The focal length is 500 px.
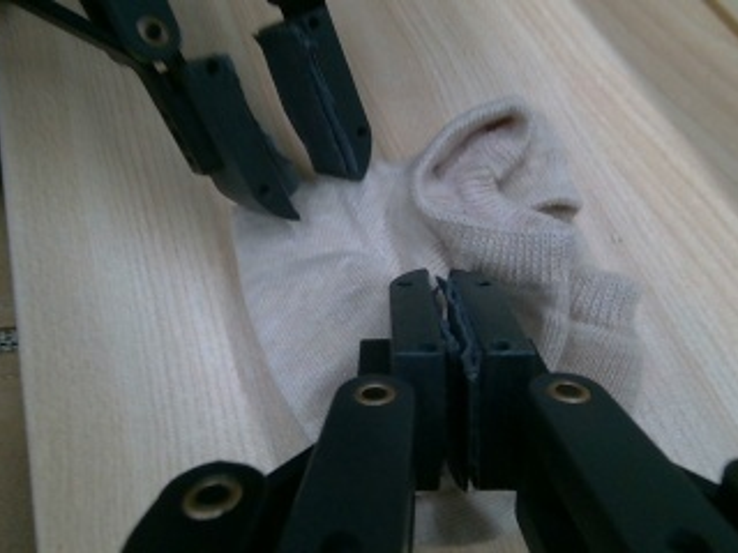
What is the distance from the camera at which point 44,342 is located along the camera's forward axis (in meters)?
0.136

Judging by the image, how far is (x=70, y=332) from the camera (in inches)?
5.38

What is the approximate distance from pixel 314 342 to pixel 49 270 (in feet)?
0.285

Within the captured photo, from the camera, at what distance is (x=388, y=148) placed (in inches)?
6.08

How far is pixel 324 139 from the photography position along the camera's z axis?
0.449 feet

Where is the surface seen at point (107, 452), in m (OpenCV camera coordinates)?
(-0.062, 0.042, 0.123)

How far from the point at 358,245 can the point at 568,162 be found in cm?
7.1

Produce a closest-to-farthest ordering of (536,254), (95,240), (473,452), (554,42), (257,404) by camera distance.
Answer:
1. (473,452)
2. (536,254)
3. (257,404)
4. (95,240)
5. (554,42)

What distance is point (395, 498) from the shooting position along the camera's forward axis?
4.6 cm

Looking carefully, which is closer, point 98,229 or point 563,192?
point 563,192

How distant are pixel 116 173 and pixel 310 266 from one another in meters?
0.078

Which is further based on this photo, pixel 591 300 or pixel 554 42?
pixel 554 42

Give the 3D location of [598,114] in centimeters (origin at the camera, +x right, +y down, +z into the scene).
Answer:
(7.3, -5.2, 15.5)

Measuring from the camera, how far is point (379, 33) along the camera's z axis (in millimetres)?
176

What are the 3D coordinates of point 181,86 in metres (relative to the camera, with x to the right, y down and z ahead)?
(-0.039, -0.039, 0.105)

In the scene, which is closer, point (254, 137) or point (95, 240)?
point (254, 137)

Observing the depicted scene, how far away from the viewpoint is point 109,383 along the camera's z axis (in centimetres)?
13.0

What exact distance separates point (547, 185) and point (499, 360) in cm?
7.4

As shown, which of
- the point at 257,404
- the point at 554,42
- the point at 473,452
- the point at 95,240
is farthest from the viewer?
the point at 554,42

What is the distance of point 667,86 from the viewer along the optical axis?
15.7 centimetres

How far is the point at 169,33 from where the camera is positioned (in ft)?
0.327

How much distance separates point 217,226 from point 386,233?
0.174 ft

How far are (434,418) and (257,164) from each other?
0.243ft
